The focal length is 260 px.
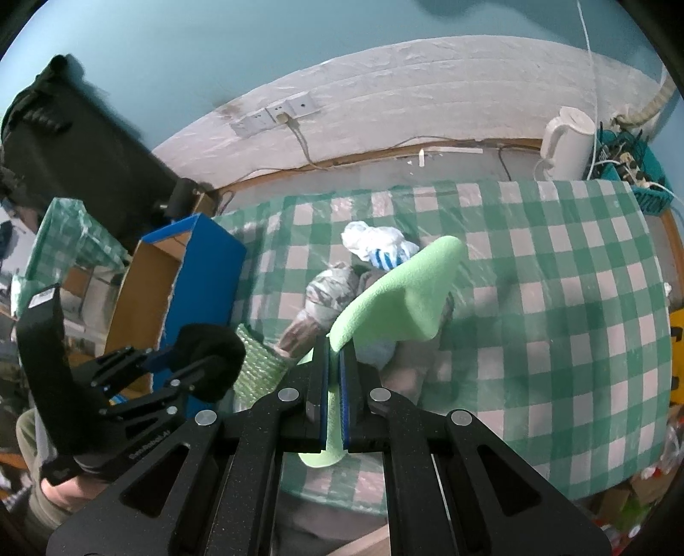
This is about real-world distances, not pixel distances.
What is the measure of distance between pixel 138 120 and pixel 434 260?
1.257 meters

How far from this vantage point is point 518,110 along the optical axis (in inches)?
21.52

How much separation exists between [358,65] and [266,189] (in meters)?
0.663

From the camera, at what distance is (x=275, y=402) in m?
0.075

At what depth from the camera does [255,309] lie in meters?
0.363

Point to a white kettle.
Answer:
(564, 143)

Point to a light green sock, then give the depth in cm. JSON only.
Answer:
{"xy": [398, 295], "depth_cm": 13.6}

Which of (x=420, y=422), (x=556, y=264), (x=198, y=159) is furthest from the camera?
(x=198, y=159)

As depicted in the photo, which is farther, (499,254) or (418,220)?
(418,220)

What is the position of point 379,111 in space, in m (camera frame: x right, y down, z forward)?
(0.151, -0.528, 0.718)

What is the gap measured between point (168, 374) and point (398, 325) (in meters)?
0.283

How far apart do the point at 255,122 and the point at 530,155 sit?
3.216 feet

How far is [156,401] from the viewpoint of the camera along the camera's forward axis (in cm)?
12.8

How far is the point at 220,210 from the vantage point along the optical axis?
117.2 cm

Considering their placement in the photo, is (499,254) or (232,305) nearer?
(499,254)

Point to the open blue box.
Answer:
[171,291]

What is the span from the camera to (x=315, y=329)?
0.281 metres

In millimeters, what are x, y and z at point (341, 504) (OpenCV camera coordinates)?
(11, 247, 210)

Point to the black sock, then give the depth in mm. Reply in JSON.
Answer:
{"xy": [207, 351], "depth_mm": 183}

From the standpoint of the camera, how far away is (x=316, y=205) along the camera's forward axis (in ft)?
1.255

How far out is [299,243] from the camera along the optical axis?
1.226 feet
